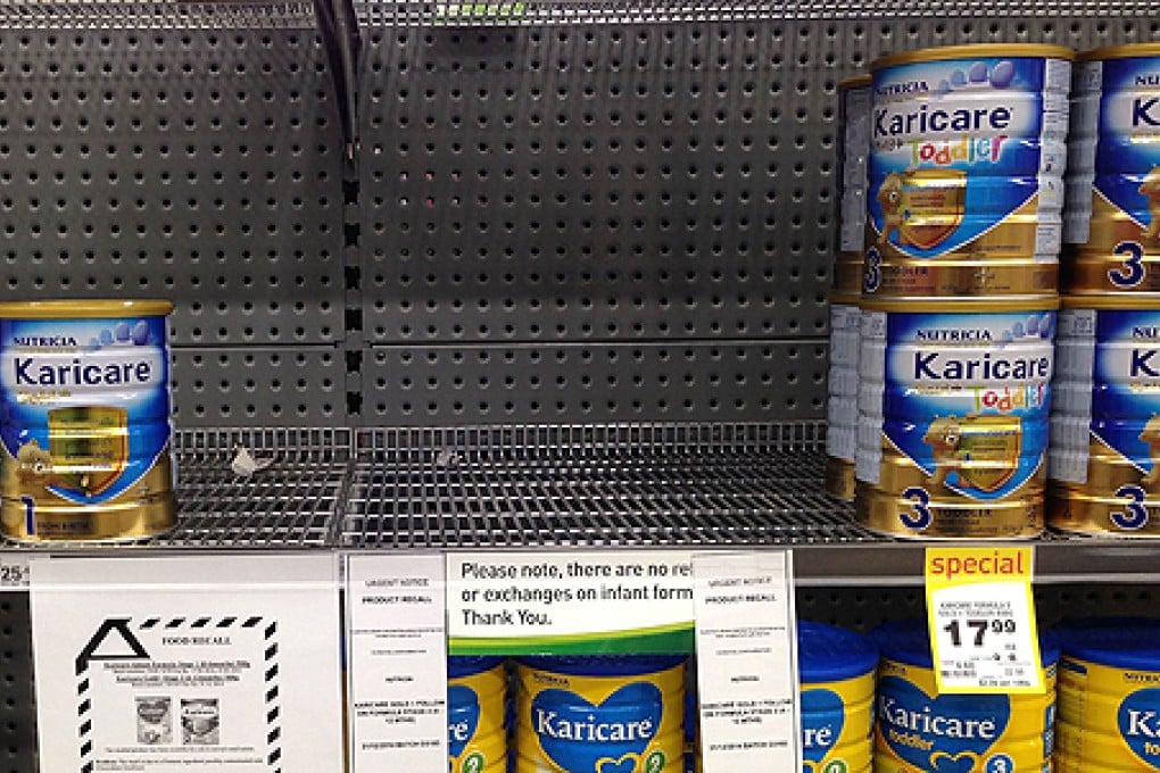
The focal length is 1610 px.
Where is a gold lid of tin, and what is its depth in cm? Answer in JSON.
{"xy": [975, 52], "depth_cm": 104.4}
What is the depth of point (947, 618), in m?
1.060
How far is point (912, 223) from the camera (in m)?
1.069
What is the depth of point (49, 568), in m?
1.042
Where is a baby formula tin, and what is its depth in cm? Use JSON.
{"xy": [968, 172], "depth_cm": 105.5}
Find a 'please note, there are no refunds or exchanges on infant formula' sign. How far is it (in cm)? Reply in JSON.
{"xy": [570, 601], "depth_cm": 105.1}
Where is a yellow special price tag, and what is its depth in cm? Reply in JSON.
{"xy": [983, 620], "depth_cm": 106.0}
